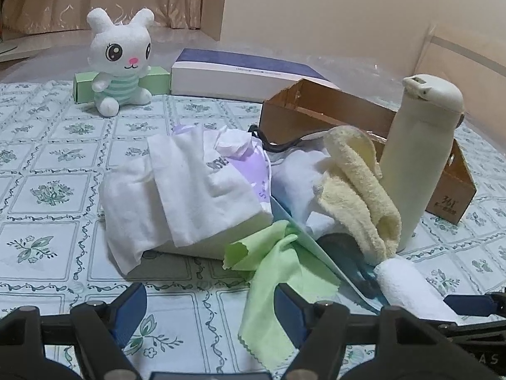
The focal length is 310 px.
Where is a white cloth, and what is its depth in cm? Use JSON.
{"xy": [181, 198], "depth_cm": 19.7}
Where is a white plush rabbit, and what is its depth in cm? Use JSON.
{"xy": [119, 48], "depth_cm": 42.0}
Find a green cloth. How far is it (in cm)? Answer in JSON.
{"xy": [271, 257], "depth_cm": 23.3}
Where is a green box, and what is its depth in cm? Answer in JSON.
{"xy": [158, 80], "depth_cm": 56.6}
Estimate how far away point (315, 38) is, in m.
1.28
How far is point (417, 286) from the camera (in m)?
0.22
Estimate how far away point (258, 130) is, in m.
0.36
